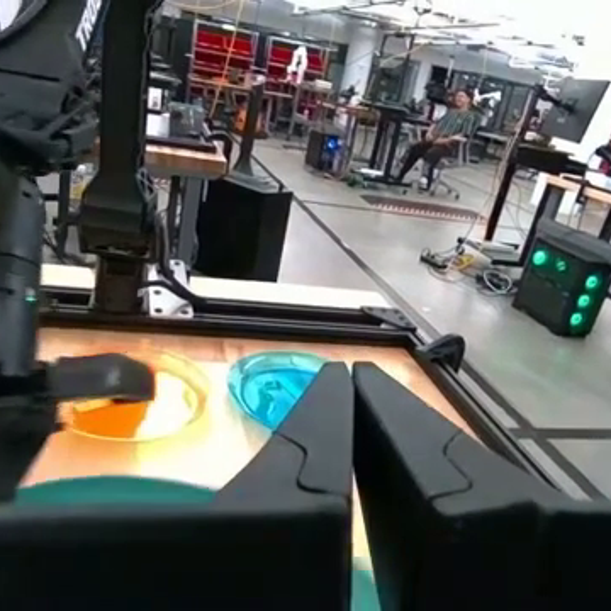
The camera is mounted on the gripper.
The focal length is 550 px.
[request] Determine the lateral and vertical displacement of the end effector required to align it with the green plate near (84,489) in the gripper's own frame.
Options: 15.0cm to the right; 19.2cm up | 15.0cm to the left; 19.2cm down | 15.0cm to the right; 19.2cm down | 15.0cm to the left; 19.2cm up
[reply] 15.0cm to the left; 19.2cm down
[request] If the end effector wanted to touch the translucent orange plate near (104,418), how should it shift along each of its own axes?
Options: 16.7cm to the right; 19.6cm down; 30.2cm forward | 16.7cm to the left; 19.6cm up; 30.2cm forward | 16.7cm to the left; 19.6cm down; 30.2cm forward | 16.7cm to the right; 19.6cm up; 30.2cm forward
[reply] 16.7cm to the left; 19.6cm down; 30.2cm forward
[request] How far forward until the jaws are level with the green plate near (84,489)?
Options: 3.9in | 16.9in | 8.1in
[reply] 8.1in
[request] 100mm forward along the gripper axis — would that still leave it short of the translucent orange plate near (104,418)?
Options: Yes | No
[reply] Yes
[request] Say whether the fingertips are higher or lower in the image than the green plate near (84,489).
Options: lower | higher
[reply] higher
